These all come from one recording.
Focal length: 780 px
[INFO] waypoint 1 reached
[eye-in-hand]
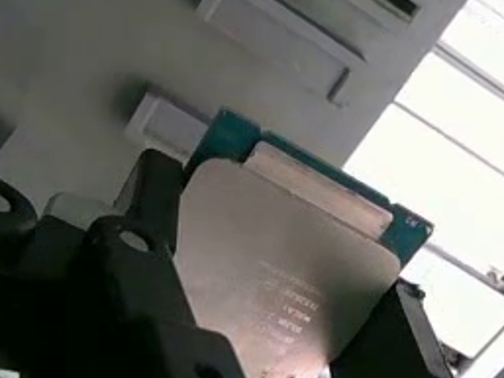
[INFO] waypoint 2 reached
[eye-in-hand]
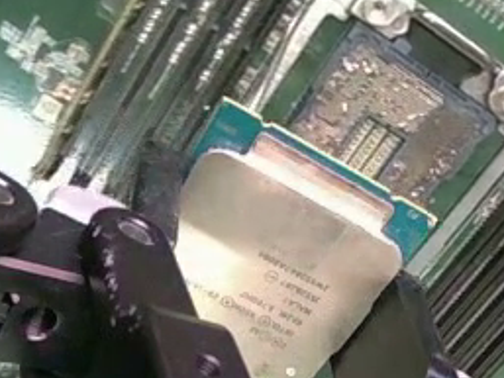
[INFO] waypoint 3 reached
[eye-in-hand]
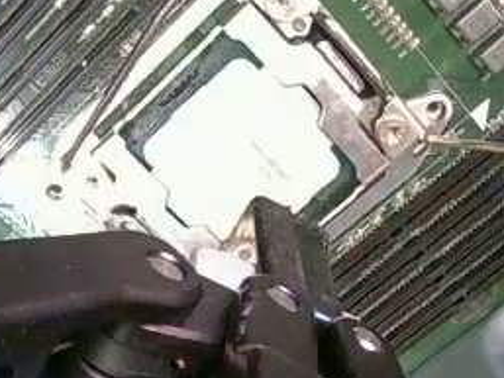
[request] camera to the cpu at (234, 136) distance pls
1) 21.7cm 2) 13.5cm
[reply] 1)
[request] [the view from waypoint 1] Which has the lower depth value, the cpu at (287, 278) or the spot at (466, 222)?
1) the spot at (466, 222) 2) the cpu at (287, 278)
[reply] 2)
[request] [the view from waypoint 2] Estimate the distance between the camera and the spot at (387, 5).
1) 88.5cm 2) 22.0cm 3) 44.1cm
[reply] 2)
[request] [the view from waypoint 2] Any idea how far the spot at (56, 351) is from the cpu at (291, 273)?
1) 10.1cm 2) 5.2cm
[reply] 2)
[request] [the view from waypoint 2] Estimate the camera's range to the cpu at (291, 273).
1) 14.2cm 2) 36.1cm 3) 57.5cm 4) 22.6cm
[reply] 1)
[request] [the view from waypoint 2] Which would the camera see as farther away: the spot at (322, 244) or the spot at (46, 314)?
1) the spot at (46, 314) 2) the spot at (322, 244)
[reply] 2)
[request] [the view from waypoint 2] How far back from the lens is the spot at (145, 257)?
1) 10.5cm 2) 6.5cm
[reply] 1)
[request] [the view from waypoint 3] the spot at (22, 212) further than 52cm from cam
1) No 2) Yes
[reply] 1)
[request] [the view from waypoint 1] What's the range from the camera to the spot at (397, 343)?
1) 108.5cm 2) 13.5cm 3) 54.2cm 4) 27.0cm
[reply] 2)
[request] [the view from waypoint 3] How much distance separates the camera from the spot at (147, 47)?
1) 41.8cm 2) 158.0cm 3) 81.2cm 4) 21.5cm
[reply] 4)
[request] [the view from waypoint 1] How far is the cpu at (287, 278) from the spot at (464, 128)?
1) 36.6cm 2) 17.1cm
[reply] 2)
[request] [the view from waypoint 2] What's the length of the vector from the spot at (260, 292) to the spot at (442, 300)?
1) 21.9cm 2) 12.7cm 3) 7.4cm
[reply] 2)
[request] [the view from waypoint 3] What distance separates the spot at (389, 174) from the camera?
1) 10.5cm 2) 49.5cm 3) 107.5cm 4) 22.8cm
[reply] 4)
